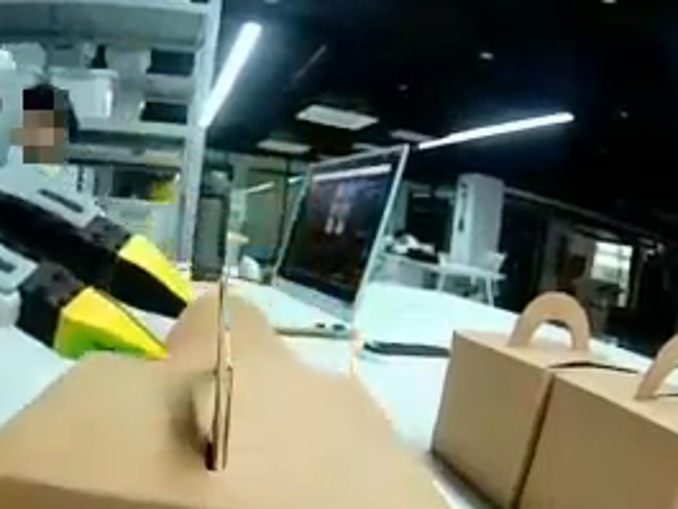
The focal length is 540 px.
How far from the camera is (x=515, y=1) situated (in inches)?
130.00

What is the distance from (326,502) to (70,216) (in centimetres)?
20.1

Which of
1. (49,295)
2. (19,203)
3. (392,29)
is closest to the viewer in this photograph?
(49,295)

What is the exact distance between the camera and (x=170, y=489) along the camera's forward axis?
0.081 meters

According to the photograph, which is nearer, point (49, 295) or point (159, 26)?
point (49, 295)

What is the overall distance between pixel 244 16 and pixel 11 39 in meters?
2.179

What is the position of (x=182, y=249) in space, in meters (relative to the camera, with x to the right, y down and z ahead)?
(-0.662, -0.027, 2.244)

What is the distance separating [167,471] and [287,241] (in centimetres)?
91.8

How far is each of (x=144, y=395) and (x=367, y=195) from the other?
0.666 m

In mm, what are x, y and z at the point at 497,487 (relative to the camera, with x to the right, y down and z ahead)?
(93, 122, 271)

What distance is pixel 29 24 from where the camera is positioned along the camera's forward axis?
2.156 meters

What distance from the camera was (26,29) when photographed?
222.0 cm

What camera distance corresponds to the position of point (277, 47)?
4.706 m

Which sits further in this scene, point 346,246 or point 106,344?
point 346,246

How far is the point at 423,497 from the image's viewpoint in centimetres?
9.7

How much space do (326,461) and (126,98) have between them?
3.516 meters

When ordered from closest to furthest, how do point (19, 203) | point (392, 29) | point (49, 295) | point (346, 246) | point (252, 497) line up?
point (252, 497) → point (49, 295) → point (19, 203) → point (346, 246) → point (392, 29)

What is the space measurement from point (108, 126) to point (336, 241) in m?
1.664

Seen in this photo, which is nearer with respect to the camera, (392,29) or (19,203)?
(19,203)

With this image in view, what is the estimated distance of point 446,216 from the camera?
6.334m

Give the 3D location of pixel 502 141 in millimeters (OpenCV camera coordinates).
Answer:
(1899, -1291, 5893)

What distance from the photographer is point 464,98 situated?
5264mm

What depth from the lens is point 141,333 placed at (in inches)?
8.14
